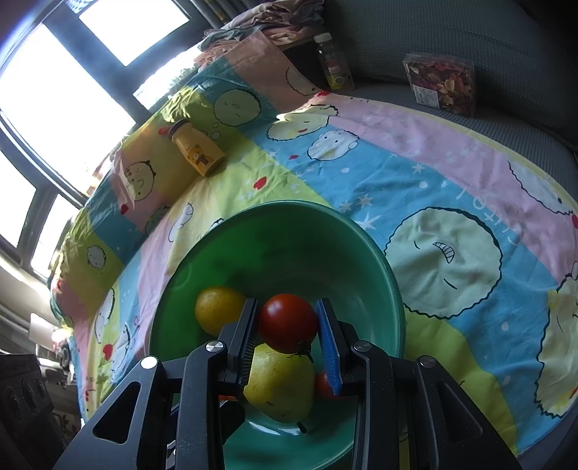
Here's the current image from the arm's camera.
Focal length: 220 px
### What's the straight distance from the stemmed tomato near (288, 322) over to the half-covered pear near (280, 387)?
5.4 cm.

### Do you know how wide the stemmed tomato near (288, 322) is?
3.1 cm.

